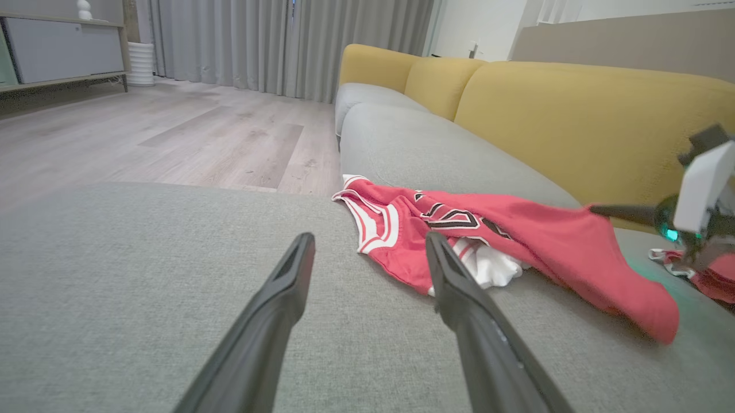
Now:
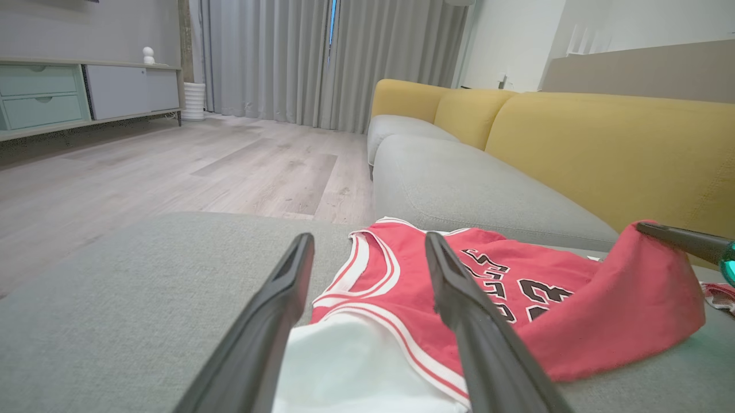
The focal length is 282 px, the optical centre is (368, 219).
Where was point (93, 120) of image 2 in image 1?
[20, 84]
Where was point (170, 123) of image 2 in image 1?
[114, 88]
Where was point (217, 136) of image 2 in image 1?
[169, 103]
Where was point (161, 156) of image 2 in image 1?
[103, 125]
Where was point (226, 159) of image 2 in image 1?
[179, 128]
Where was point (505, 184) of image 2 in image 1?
[473, 154]
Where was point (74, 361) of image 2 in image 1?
out of view
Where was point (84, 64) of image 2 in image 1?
[3, 17]
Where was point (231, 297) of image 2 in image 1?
[147, 280]
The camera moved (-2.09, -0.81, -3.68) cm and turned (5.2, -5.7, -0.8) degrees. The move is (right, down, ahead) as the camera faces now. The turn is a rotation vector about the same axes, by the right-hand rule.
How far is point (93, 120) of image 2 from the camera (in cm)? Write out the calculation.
In image 1: (20, 84)
Lens distortion: too large to triangulate
Estimated depth ≈ 159.8 cm
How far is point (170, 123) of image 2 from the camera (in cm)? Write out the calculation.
In image 1: (114, 88)
Lens distortion: too large to triangulate
Estimated depth ≈ 250.7 cm
